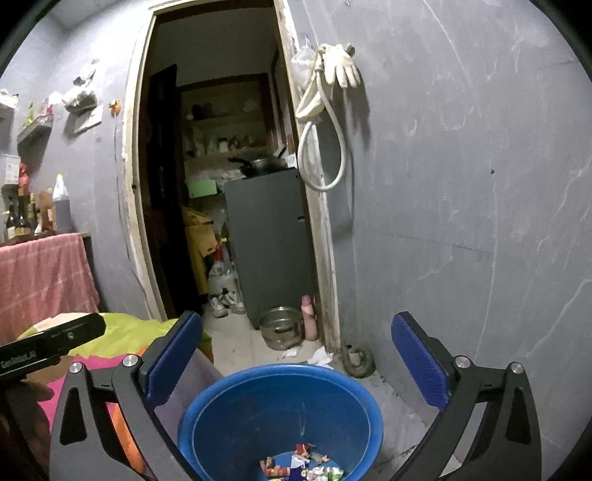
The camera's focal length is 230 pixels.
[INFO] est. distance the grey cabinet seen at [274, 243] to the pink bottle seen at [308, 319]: 16.8 inches.
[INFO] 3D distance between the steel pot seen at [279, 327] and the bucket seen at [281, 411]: 26.7 inches.
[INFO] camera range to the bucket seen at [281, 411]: 14.0 inches.
